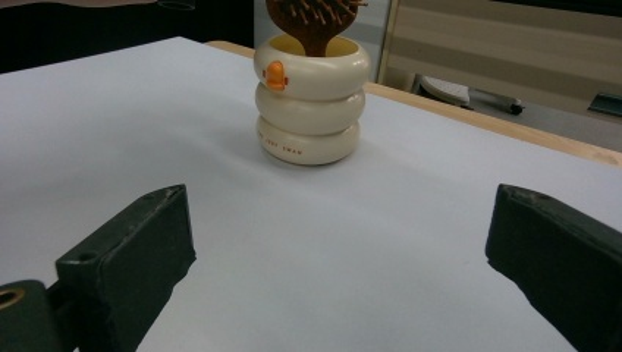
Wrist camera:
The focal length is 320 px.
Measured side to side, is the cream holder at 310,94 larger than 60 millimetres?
Yes.
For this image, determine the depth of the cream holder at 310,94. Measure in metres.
0.253 metres.
